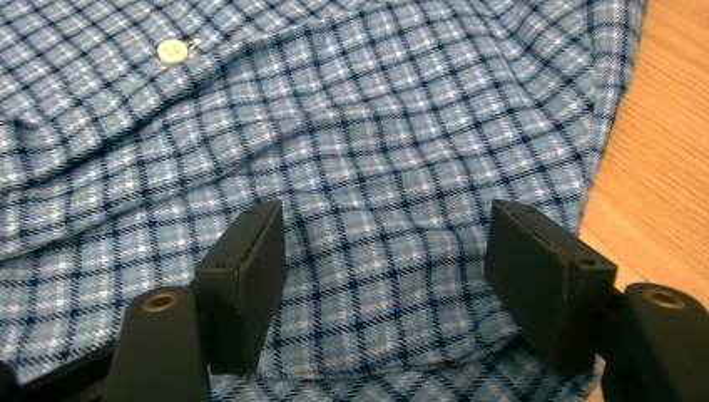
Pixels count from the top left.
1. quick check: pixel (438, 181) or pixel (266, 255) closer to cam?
pixel (266, 255)
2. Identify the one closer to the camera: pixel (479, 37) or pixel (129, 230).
pixel (129, 230)
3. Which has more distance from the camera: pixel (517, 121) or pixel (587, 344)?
pixel (517, 121)
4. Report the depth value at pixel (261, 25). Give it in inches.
about 6.2 inches
